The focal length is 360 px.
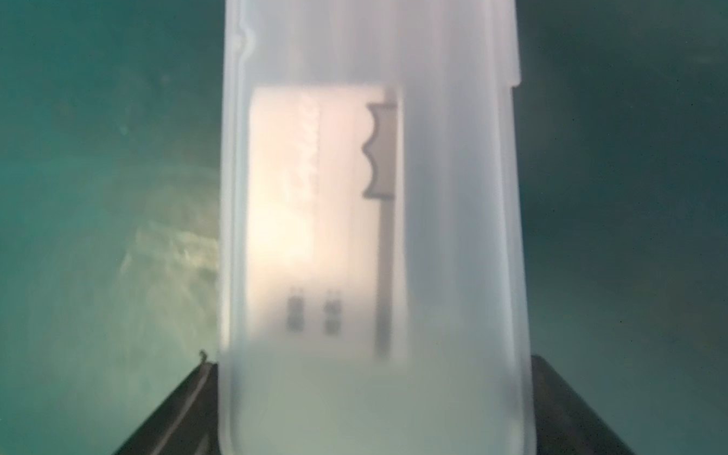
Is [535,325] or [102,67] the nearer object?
[102,67]

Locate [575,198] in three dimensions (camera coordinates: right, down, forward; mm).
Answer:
(83, -11, 145)

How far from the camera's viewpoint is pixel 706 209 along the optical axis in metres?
0.149

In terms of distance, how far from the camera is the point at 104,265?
136 mm

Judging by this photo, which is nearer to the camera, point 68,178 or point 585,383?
point 68,178

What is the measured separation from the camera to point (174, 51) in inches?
4.98

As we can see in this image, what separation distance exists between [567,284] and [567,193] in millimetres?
33

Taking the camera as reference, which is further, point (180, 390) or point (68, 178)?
point (68, 178)

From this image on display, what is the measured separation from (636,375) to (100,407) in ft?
0.689

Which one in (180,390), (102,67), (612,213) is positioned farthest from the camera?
(612,213)

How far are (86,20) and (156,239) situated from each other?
78 millimetres

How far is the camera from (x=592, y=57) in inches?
5.43

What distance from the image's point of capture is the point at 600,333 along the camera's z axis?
0.152 meters

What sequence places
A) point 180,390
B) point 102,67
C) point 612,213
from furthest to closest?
point 612,213
point 102,67
point 180,390

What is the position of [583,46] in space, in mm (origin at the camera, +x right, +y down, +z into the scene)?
(85, -65, 137)

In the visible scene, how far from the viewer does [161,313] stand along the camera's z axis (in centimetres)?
14.0

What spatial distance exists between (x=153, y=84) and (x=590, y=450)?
0.512 feet

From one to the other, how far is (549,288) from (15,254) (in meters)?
0.204

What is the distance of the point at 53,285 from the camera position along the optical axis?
136mm

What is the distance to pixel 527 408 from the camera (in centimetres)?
8.4

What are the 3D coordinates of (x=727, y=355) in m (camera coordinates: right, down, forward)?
(0.146, 0.047, 0.157)

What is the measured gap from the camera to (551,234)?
0.479 ft

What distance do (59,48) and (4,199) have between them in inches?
2.21
